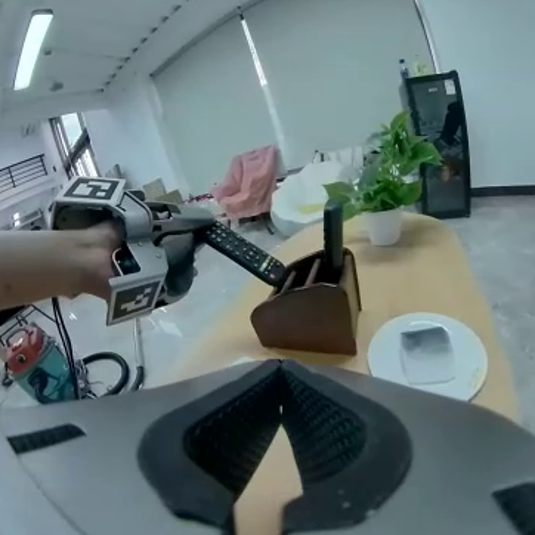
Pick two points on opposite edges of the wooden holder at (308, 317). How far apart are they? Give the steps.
Real size ≈ 14.8 cm
Opposite edges: (302, 351), (311, 255)
Size in the image = √((311 − 302)² + (351 − 255)²) = 96 px
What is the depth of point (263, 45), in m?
1.959
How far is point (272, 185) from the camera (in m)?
2.337
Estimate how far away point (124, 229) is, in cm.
19.0
